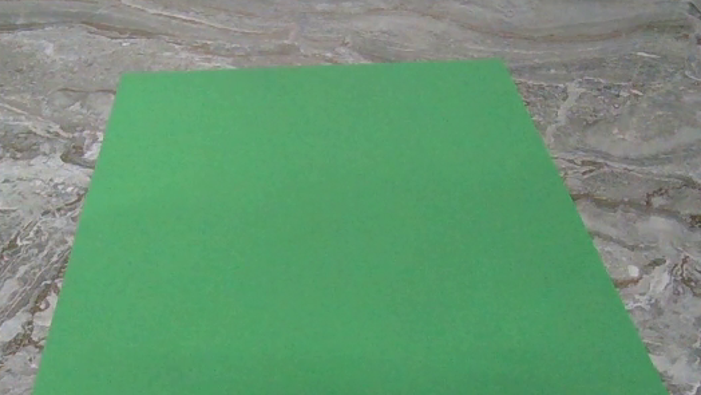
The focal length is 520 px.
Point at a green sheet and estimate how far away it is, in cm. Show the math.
Location: (328, 256)
Edges: (66, 276), (584, 231)
Apparent size = sqrt((584 - 66)^2 + (276 - 231)^2) = 520 px
Real size: about 19.5 cm
Distance = focal length * real size / apparent size = 520 * 19.5 / 520 = 19.5 cm
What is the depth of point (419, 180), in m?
0.22
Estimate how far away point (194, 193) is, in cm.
21.2
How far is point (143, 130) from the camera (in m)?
0.24
